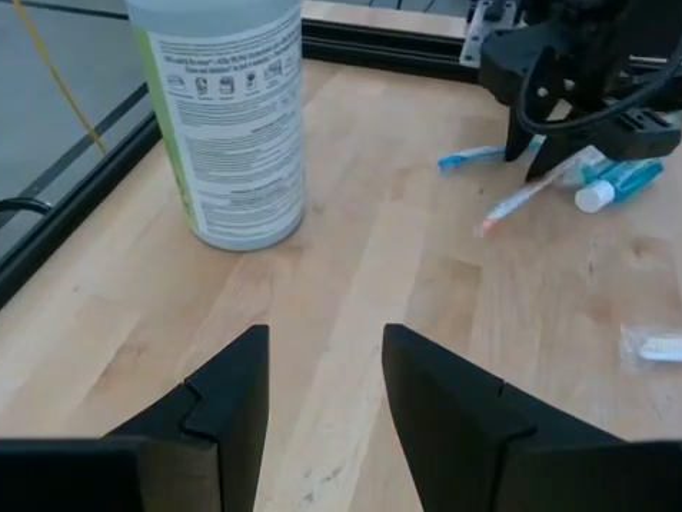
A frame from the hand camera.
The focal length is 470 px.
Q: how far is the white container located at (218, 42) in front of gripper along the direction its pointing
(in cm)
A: 18.7 cm.
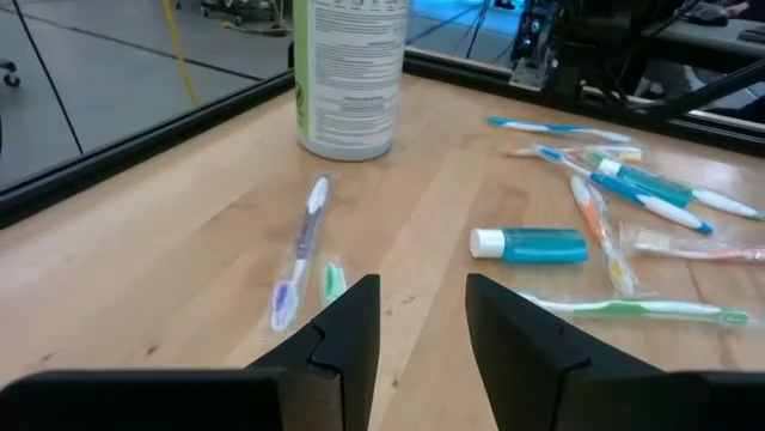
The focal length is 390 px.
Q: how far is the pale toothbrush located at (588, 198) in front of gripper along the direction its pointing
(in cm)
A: 28.0 cm.
